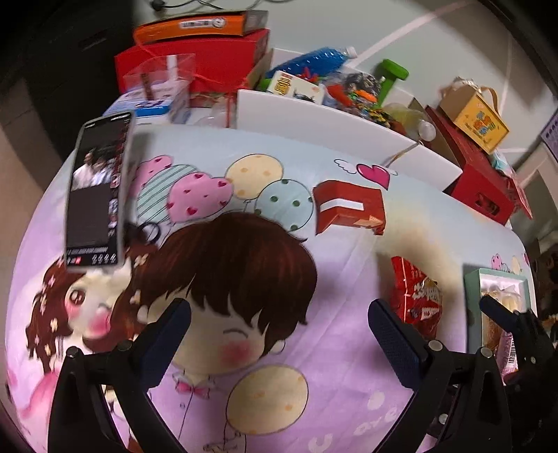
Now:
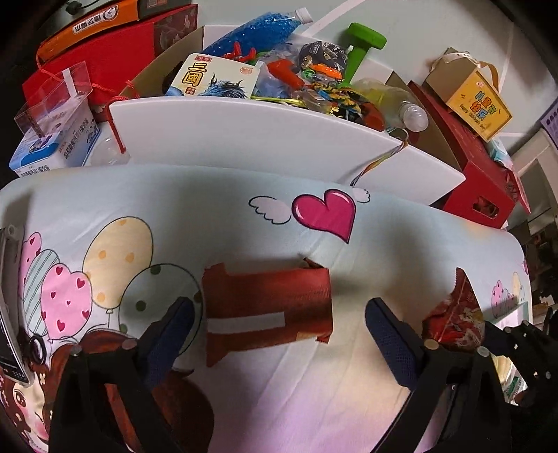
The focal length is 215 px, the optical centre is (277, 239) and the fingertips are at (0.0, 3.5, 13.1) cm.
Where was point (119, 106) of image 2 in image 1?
[247, 92]
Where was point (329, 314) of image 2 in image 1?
[384, 211]
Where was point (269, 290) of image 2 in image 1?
[355, 191]
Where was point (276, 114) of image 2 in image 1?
[343, 117]
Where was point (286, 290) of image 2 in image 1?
[363, 194]
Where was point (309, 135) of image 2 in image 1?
[362, 132]
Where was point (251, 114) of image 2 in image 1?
[332, 116]
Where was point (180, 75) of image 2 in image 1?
[273, 84]
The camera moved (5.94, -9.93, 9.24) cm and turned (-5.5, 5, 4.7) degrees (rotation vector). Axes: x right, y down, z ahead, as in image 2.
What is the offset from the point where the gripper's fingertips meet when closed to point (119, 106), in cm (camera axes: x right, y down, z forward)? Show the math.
In image 1: (247, 92)
Lens distortion: too large to triangulate
Depth ≈ 11.9 cm
Right of the camera ≈ -13.6 cm
Down from the camera ≈ -11.5 cm
Offset = (right, down, depth) − fingertips = (-13.6, -11.5, 11.9) − (0.0, 3.5, 13.1) = (-13.6, -15.0, -1.2) cm
Would closing now pinch that exact spot? no
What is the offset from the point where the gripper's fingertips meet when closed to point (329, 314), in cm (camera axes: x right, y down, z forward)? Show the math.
In image 1: (384, 211)
Lens distortion: too large to triangulate
Depth ≈ 11.5 cm
Right of the camera ≈ 2.9 cm
Down from the camera ≈ 4.3 cm
Offset = (right, down, depth) − fingertips = (2.9, 4.3, 11.5) − (0.0, 3.5, 13.1) = (2.9, 0.8, -1.6) cm
Would closing now pinch that exact spot? maybe
